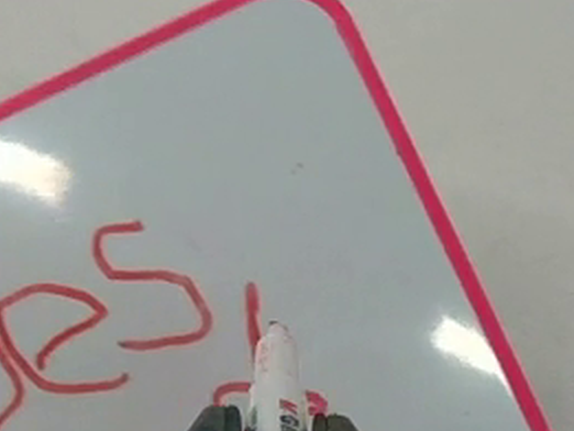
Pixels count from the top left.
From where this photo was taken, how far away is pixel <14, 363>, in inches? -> Approx. 12 in
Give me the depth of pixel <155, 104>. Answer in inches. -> Approx. 12 in
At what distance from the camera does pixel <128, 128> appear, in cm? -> Approx. 31 cm
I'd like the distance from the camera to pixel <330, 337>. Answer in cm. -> Approx. 30 cm
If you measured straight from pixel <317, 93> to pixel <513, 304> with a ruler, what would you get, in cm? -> Approx. 18 cm
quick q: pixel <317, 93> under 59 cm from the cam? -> Yes
